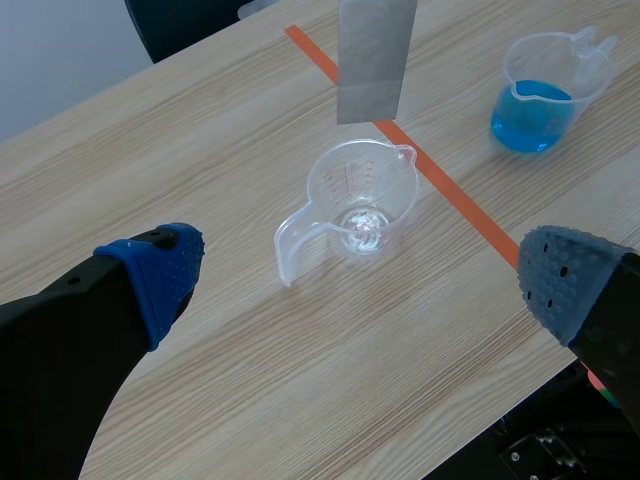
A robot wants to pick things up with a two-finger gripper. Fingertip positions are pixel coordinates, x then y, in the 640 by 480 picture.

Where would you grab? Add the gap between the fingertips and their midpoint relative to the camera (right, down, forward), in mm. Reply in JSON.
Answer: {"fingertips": [[373, 218], [390, 265]], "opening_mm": 46, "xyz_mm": [50, -5, 336]}

